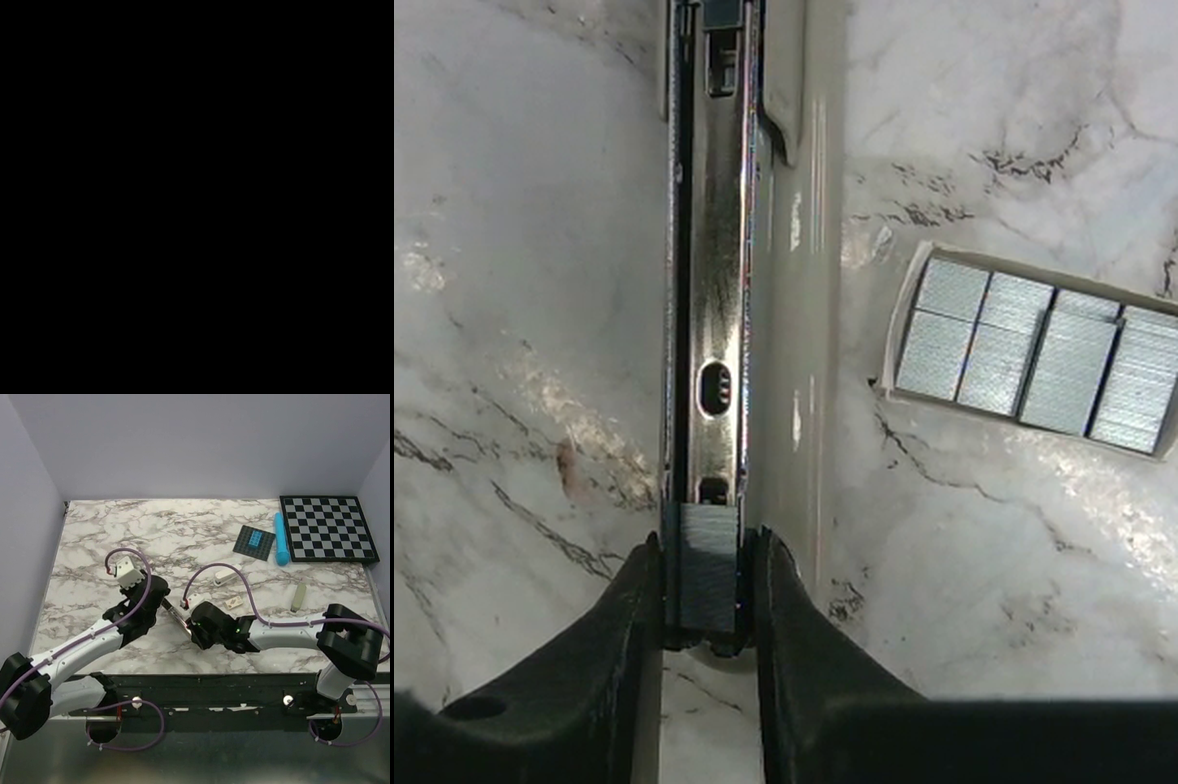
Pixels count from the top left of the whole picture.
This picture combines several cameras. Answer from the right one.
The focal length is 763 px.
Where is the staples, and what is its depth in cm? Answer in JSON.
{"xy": [1049, 348], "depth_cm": 14.6}
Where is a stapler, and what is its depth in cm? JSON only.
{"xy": [706, 289], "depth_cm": 13.6}
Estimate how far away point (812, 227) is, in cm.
15.6
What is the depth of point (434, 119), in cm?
16.2
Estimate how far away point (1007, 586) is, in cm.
16.3
